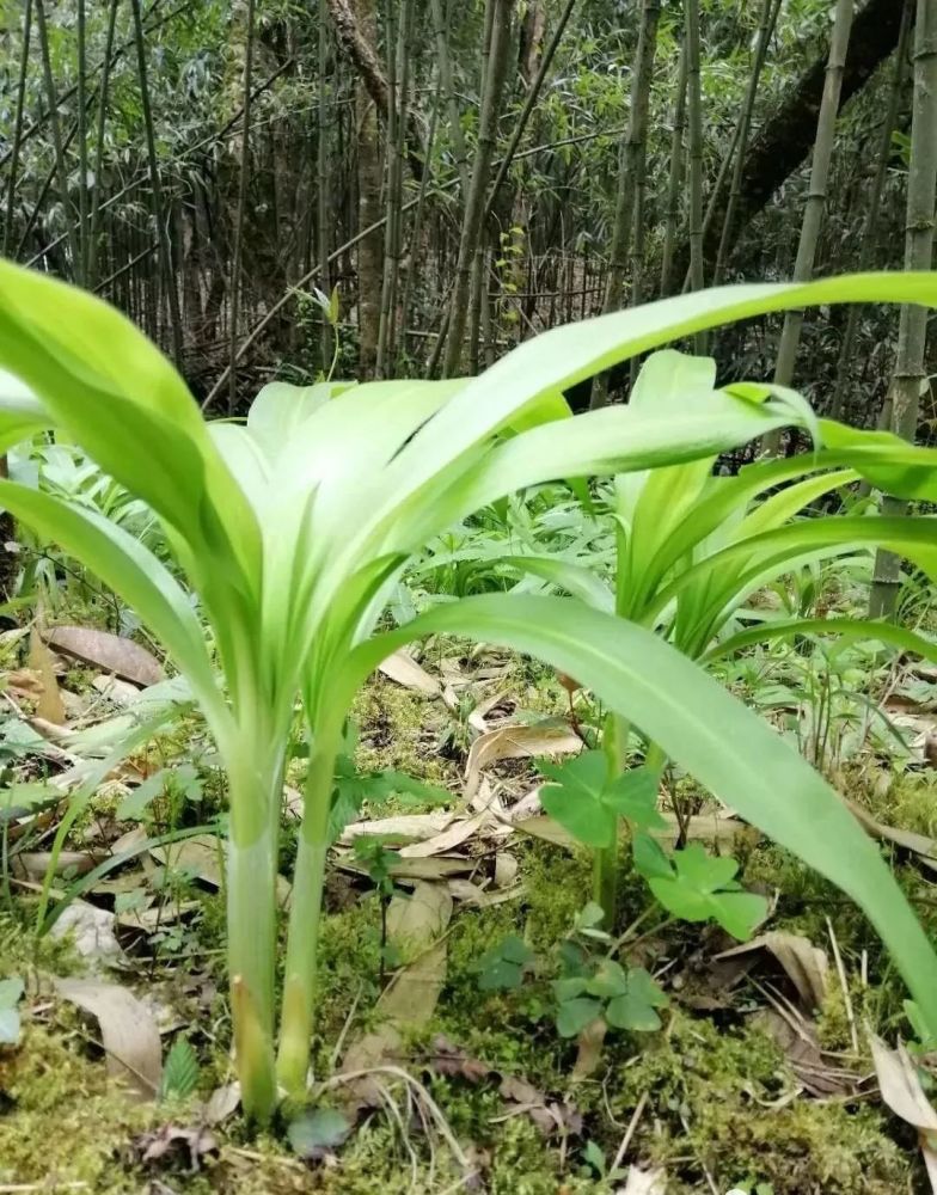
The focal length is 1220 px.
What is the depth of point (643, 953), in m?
0.502
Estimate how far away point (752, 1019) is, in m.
0.476
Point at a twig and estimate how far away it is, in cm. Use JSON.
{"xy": [844, 986], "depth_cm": 47.9}
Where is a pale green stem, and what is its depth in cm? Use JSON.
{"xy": [305, 919], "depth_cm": 40.8}
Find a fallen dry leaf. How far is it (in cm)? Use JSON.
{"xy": [404, 985], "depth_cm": 47.9}
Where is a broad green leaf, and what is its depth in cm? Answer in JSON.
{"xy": [708, 892], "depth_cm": 44.6}
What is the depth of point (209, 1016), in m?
0.457
